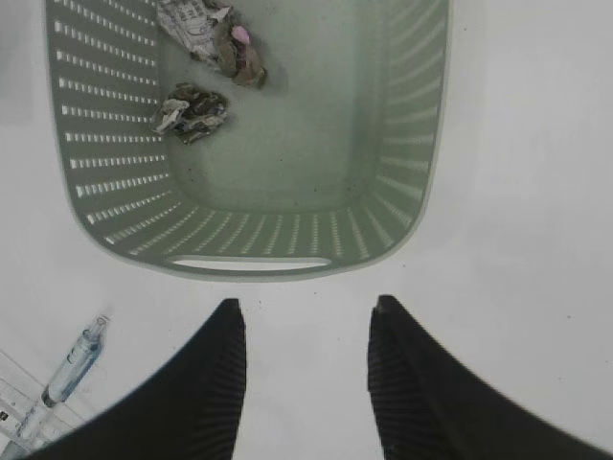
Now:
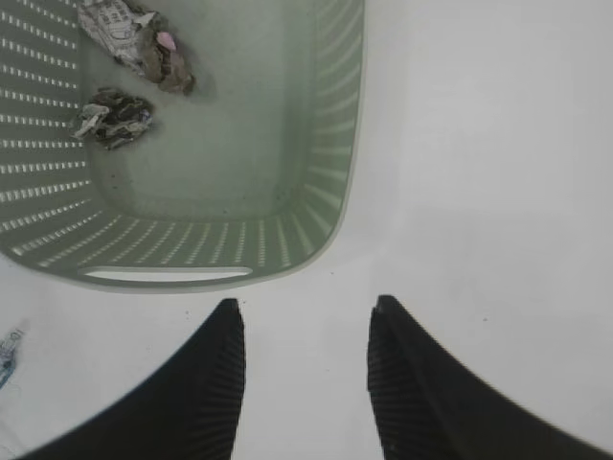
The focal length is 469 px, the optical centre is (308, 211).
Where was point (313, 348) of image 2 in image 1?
hidden
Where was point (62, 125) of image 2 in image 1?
[144, 120]
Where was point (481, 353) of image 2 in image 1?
[563, 352]
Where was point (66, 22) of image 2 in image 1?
[146, 20]
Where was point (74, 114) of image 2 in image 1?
[154, 109]
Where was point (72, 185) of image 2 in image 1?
[153, 178]
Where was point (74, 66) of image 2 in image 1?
[153, 63]
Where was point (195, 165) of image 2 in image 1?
[267, 157]
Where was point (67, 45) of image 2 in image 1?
[147, 43]
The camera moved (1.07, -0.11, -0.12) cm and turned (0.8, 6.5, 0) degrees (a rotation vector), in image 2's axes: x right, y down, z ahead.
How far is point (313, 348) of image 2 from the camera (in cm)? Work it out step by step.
Same point in image 1: hidden, so can't triangulate
Depth ≈ 29.0 cm
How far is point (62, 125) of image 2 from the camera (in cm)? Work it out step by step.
Same point in image 1: (144, 120)
Lens distortion: small
Without the rotation = (144, 120) rotated by (-0.8, -6.5, 0) degrees = (82, 123)
Shift in x = 82 - 62 = 20 px
Pixels from centre = 82 - 308 = -226 px
Depth = (focal length * move right - pixels from centre * move ahead) / shift = (469 * 1.07 - (-226) * (-0.12)) / 20 = (501.83 - 27.12) / 20 = 474.71 / 20 = 23.7 cm
